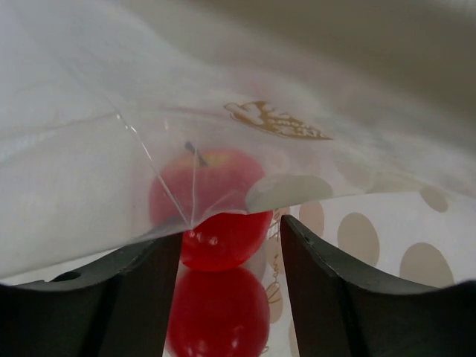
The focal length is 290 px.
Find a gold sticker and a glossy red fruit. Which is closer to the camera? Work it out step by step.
Gold sticker: at (260, 115), depth: about 21.3 cm
Glossy red fruit: at (225, 241), depth: about 14.7 cm
Depths: 14.7 < 21.3
Answer: glossy red fruit
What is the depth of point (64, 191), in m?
0.20
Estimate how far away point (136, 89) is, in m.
0.21
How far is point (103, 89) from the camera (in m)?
0.21
